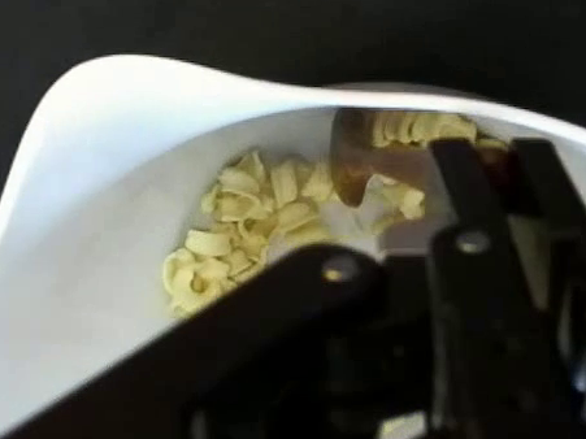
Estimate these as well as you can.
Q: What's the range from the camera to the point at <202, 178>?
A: The camera is 14.9 in from the point at <202, 178>.
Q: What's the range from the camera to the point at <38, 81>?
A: The camera is 15.5 in from the point at <38, 81>.
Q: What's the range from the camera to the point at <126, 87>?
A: The camera is 9.0 in from the point at <126, 87>.
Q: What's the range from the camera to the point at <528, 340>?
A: The camera is 4.0 in from the point at <528, 340>.
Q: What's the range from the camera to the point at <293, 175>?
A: The camera is 14.9 in from the point at <293, 175>.
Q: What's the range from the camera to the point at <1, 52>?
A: The camera is 15.3 in from the point at <1, 52>.
